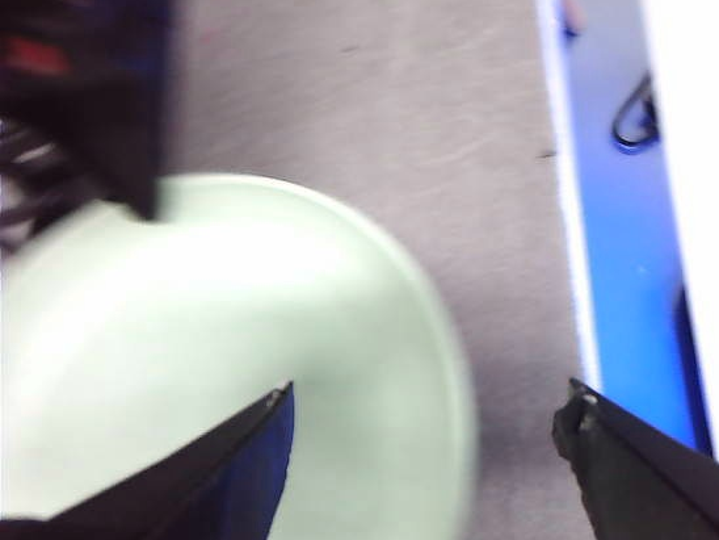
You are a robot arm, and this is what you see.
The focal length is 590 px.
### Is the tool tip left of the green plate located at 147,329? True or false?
False.

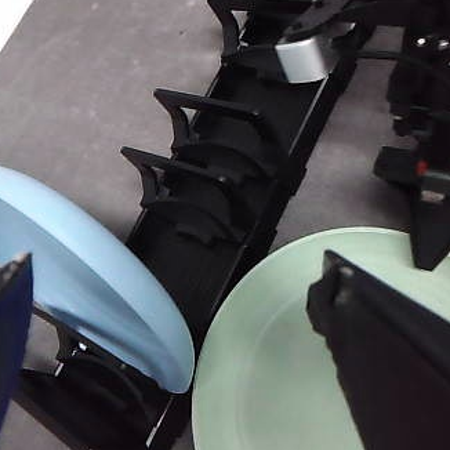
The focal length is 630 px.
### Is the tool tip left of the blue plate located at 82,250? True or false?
False.

